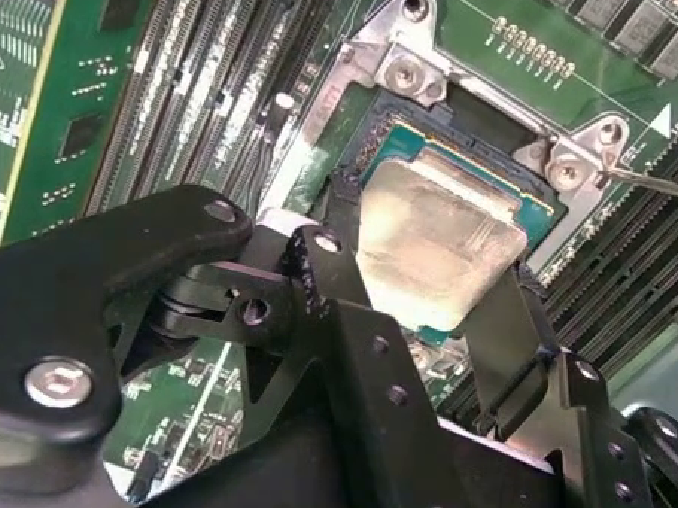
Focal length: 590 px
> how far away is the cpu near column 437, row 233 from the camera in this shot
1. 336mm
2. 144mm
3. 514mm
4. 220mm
2
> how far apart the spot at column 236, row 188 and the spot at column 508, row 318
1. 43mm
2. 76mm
2
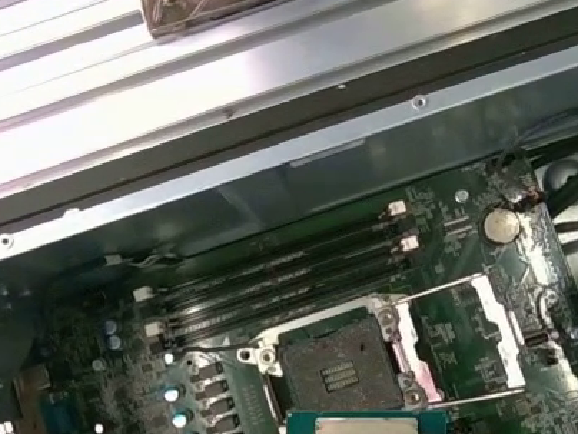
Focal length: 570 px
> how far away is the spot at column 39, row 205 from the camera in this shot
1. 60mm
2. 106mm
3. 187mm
3
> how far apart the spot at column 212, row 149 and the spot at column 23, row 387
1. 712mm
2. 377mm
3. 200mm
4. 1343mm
3
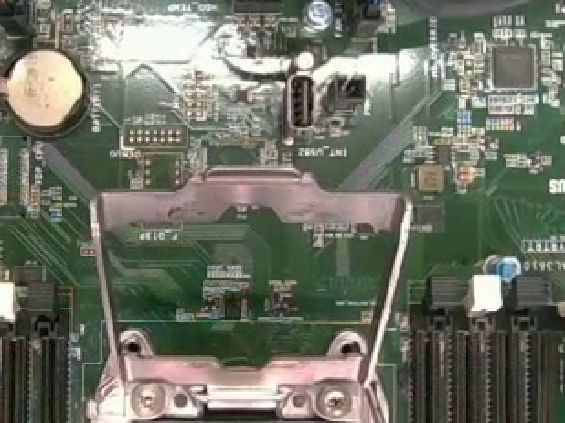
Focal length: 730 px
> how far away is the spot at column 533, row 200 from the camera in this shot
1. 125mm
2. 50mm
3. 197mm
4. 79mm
3
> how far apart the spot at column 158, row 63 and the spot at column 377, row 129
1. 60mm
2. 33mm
1
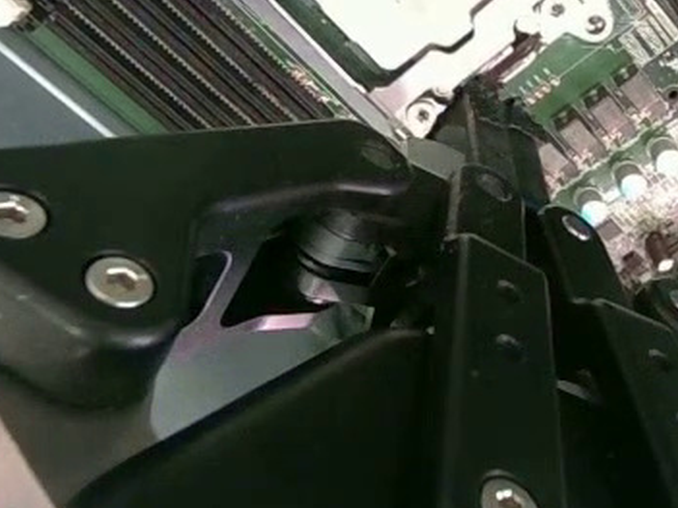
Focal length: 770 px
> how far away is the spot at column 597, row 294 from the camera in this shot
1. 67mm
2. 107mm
2
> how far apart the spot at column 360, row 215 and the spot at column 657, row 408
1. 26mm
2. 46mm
2
